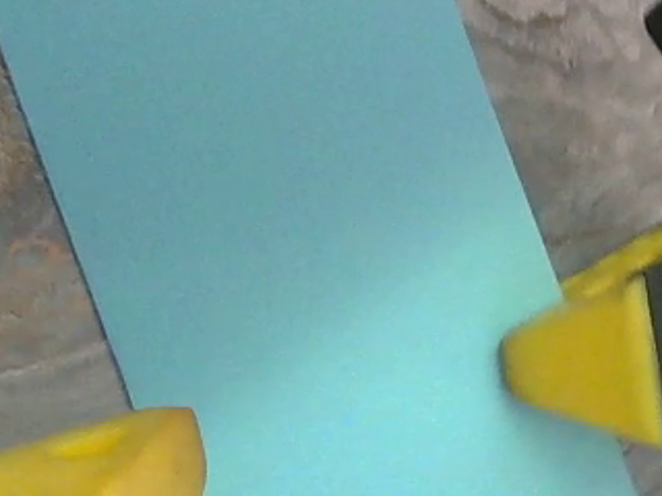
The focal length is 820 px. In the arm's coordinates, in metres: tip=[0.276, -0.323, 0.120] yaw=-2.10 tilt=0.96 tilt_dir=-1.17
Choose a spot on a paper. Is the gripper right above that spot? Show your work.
Paper: at (245, 71)
Where the gripper would land: (144, 414)
Gap right in the image ≈ 0.008 m
Gap up in the image ≈ 0.073 m
Image right, in the arm's axes = (cos(yaw), sin(yaw)) = (cos(-2.10), sin(-2.10)) = (-0.505, -0.863)
Image up, in the arm's axes = (-sin(yaw), cos(yaw)) = (0.863, -0.505)
Move = gap right · image right + gap up · image up = 0.008 · (-0.505, -0.863) + 0.073 · (0.863, -0.505) = (0.059, -0.044) m
New position = tip + move = (0.276, -0.323) + (0.059, -0.044) = (0.335, -0.367) m
Length of the move = √(0.059² + (-0.044)²) = 0.074 m
Lined up (within 0.02 m)? 0.074 ≥ 0.02, so no
